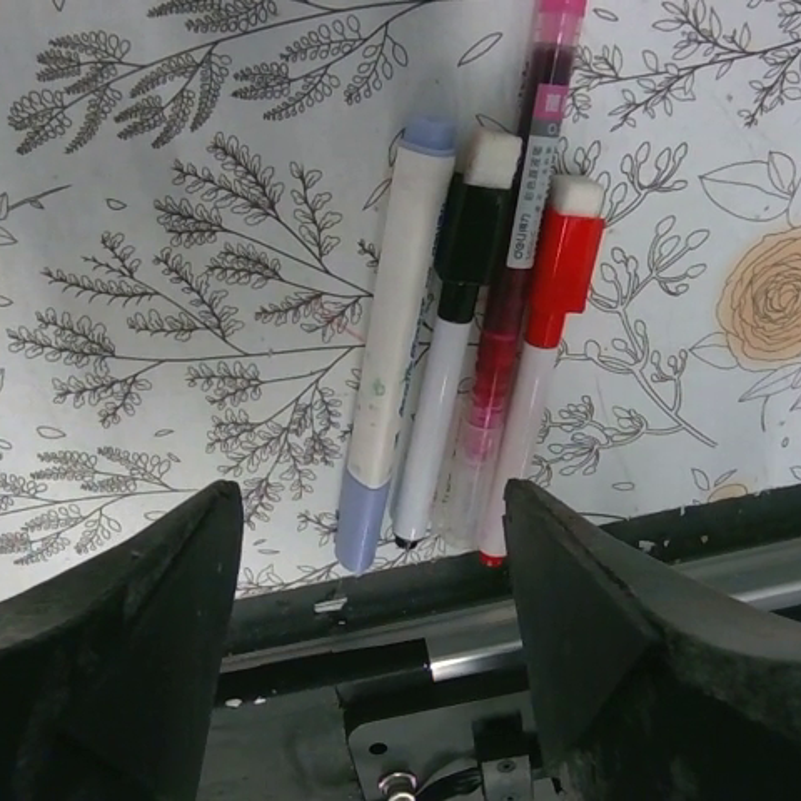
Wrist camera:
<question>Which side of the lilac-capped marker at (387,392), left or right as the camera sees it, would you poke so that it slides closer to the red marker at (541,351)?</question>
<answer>left</answer>
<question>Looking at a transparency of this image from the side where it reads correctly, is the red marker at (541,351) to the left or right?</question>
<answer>right</answer>
